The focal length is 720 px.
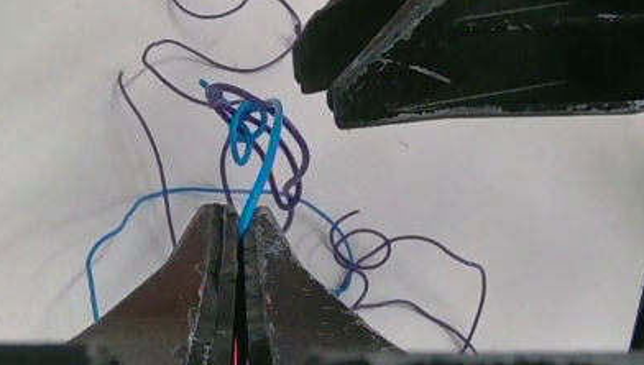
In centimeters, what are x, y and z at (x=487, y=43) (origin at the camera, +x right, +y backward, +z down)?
(4.1, -18.5, -3.6)

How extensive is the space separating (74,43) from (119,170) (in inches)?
3.12

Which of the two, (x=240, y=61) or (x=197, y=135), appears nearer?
(x=197, y=135)

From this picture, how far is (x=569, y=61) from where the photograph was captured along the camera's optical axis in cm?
19.2

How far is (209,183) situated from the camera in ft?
1.174

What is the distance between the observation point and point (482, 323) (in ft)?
1.276

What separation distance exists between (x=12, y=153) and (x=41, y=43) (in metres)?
0.070

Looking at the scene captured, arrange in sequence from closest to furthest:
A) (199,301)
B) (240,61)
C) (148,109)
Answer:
(199,301)
(148,109)
(240,61)

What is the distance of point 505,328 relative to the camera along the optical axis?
1.293 ft

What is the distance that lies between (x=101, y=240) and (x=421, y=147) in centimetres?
20.5

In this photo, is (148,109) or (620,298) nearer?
(148,109)

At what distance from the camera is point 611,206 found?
484 millimetres

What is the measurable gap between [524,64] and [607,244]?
30.7 centimetres

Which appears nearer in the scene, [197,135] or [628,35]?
[628,35]

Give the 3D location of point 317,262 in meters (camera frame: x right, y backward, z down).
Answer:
(-0.003, -0.363, 0.039)

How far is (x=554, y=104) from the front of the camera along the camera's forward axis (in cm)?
18.9

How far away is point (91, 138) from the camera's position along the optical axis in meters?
0.341

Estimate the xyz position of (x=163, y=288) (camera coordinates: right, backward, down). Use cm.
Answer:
(-2.2, -9.6, 1.4)

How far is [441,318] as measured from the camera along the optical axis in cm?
37.9

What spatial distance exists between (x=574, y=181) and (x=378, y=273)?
17.7 cm

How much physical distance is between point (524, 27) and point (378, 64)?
1.48 inches

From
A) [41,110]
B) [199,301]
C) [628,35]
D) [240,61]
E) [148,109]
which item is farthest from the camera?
[240,61]

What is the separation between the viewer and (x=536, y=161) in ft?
1.560
